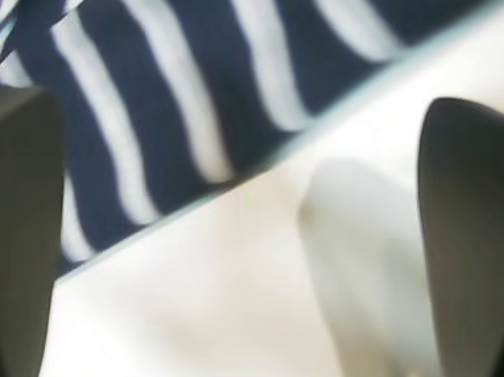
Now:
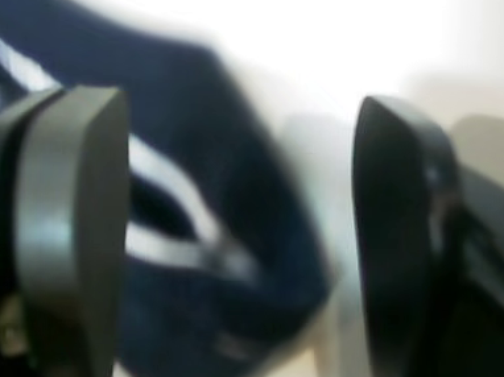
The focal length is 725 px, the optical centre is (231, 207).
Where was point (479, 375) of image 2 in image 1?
on the gripper
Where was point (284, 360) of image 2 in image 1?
out of view
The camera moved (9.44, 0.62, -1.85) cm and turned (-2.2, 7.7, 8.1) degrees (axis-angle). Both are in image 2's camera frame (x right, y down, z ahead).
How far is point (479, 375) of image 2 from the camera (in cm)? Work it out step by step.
In image 1: it moves with the camera, so can't triangulate
Estimated depth ≈ 8.4 cm
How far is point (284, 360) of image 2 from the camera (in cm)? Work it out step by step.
In image 1: out of view, so can't triangulate
Estimated depth ≈ 17.4 cm
